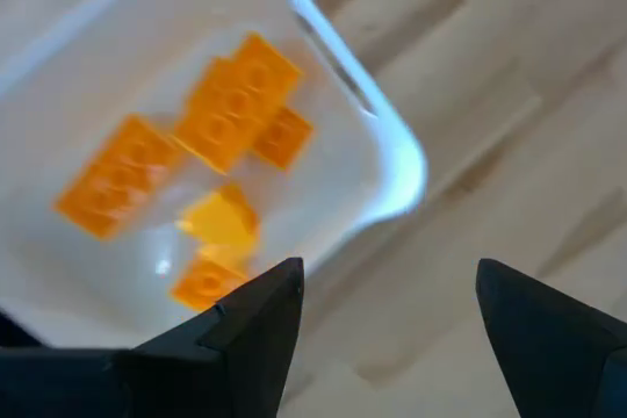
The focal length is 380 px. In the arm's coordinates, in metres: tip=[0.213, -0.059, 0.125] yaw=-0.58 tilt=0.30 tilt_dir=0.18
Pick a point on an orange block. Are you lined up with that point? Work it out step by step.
Orange block: pixel (139, 157)
Spot straight below the gripper: (330, 210)
Error right in the image ~ -0.108 m
Error up in the image ~ 0.036 m
Image right, in the arm's axes = (cos(yaw), sin(yaw)) = (cos(-0.58), sin(-0.58)) = (0.836, -0.548)
Image up, in the arm's axes = (-sin(yaw), cos(yaw)) = (0.548, 0.836)
Move = error right * image right + error up * image up = -0.108 * (0.836, -0.548) + 0.036 * (0.548, 0.836) = (-0.071, 0.089) m
Goal = tip + move = (0.213, -0.059) + (-0.071, 0.089) = (0.142, 0.030) m
Distance to move = sqrt((-0.071)**2 + 0.089**2) = 0.114 m
Lined up (within 0.02 m)? 0.114 >= 0.02, so no
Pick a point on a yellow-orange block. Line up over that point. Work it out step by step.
Yellow-orange block: pixel (209, 280)
Spot straight below the gripper: (330, 210)
Error right in the image ~ -0.077 m
Error up in the image ~ -0.038 m
Image right, in the arm's axes = (cos(yaw), sin(yaw)) = (cos(-0.58), sin(-0.58)) = (0.836, -0.548)
Image up, in the arm's axes = (-sin(yaw), cos(yaw)) = (0.548, 0.836)
Move = error right * image right + error up * image up = -0.077 * (0.836, -0.548) + (-0.038) * (0.548, 0.836) = (-0.085, 0.010) m
Goal = tip + move = (0.213, -0.059) + (-0.085, 0.010) = (0.128, -0.049) m
Distance to move = sqrt((-0.085)**2 + 0.010**2) = 0.086 m
Lined up before moving (within 0.02 m)? 0.086 >= 0.02, so no
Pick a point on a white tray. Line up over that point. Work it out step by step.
White tray: pixel (83, 288)
Spot straight below the gripper: (330, 210)
Error right in the image ~ -0.152 m
Error up in the image ~ -0.043 m
Image right, in the arm's axes = (cos(yaw), sin(yaw)) = (cos(-0.58), sin(-0.58)) = (0.836, -0.548)
Image up, in the arm's axes = (-sin(yaw), cos(yaw)) = (0.548, 0.836)
Move = error right * image right + error up * image up = -0.152 * (0.836, -0.548) + (-0.043) * (0.548, 0.836) = (-0.151, 0.047) m
Goal = tip + move = (0.213, -0.059) + (-0.151, 0.047) = (0.062, -0.012) m
Distance to move = sqrt((-0.151)**2 + 0.047**2) = 0.158 m
Lined up before moving (within 0.02 m)? 0.158 >= 0.02, so no
